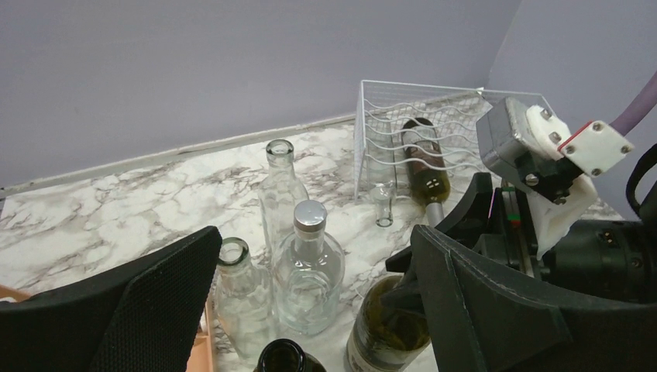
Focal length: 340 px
(1) How should I move, left or right, to get my gripper in line with the dark bottle at (x=389, y=337)?
Solution: right
(2) Relative to my fingertips, how far to the side is the silver cap at (x=311, y=213)?
Solution: 0.012 m to the left
